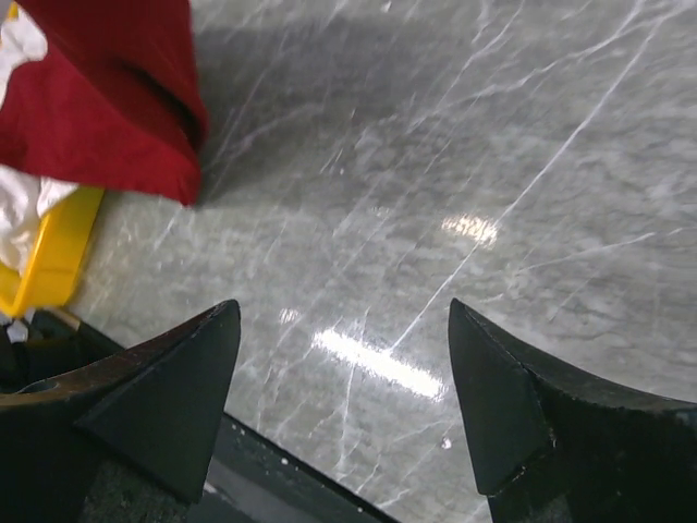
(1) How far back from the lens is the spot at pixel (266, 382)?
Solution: 401 mm.
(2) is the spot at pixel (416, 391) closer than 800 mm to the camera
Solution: Yes.
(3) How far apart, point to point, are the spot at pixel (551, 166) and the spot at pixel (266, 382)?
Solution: 307 mm.
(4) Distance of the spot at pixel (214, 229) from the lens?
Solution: 451 mm.
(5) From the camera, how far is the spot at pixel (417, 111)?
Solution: 367 mm.
